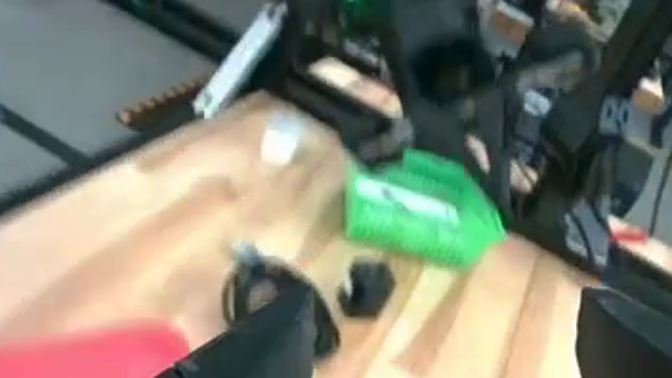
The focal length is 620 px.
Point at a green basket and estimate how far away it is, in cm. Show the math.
Pixel: (443, 230)
Opposite edges: (348, 185), (503, 227)
Size in pixels = sqrt((503 - 348)**2 + (227 - 185)**2) = 161 px
Actual size ~ 15.5 cm
Depth = focal length * actual size / size in pixels = 620 * 15.5 / 161 = 59.7 cm
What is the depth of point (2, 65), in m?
2.028
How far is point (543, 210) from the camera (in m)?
0.701
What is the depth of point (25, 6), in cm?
238.4
